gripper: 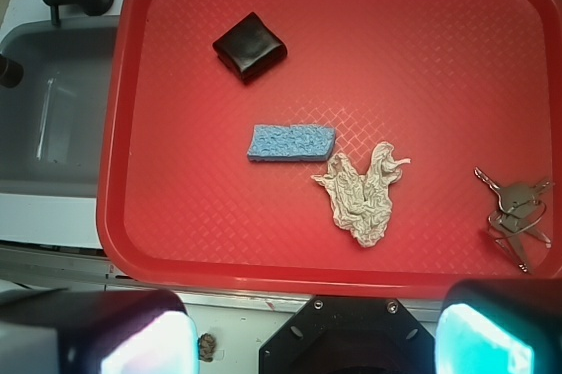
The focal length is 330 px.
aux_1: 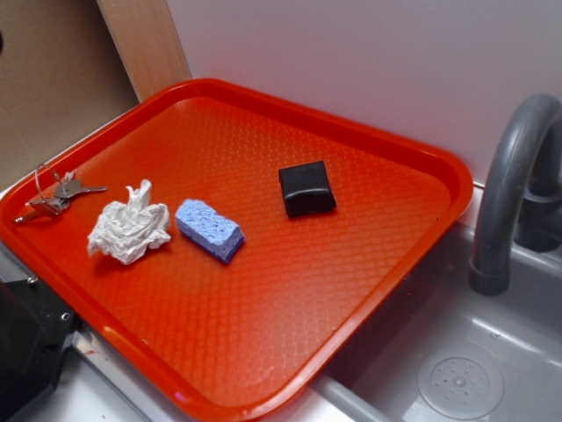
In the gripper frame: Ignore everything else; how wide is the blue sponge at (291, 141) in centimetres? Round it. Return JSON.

{"answer_cm": 3}

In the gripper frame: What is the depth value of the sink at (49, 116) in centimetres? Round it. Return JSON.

{"answer_cm": 30}

